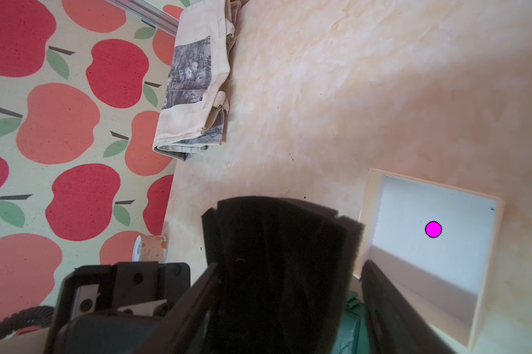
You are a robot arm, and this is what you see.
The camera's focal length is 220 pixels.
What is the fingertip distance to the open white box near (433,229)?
Roughly 139 mm.
